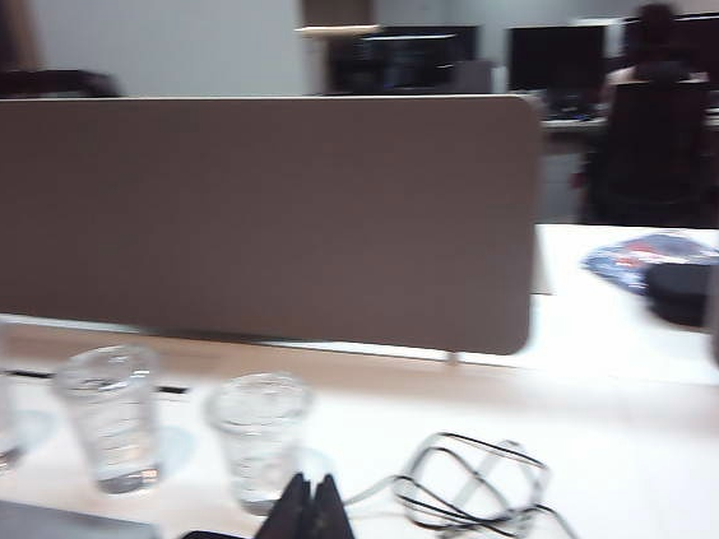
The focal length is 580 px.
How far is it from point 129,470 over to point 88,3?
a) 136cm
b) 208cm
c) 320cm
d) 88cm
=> b)
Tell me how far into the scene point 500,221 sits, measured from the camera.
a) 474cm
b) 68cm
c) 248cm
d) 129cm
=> b)
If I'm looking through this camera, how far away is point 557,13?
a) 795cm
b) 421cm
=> b)
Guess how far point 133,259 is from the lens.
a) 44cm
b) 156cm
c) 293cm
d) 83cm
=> d)
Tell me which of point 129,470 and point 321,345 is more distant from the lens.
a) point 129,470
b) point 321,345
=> b)
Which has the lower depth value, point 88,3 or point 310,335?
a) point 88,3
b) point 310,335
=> b)
